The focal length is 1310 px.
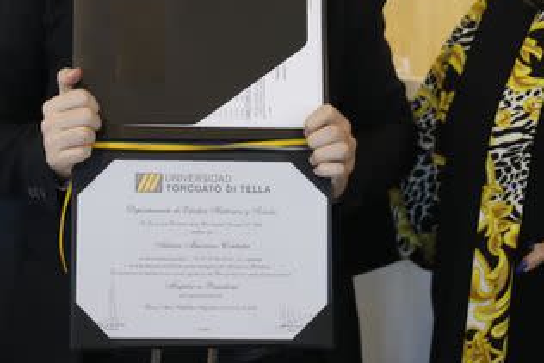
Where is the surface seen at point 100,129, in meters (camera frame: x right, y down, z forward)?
(-0.20, -0.06, 1.51)

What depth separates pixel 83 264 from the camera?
152cm

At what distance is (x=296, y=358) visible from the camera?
5.38 feet

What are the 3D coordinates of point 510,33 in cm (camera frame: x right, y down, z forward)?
(33, -20, 179)

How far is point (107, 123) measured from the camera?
151cm

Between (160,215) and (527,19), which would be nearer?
(160,215)

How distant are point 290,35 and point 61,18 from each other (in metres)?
0.31

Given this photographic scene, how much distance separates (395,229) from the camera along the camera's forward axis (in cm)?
188

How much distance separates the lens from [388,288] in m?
2.24

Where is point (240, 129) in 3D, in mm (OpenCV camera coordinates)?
(-37, -60, 1511)

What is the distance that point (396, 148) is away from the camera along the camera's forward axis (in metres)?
1.69

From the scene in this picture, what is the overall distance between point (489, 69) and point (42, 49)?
601mm

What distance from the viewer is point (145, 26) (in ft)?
5.01

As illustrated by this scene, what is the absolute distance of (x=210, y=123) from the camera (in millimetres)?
1511

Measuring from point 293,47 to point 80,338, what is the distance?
0.42m

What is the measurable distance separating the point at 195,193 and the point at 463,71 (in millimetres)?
490

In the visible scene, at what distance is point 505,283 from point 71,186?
584mm

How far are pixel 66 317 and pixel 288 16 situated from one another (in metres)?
0.47

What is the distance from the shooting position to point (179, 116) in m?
1.51
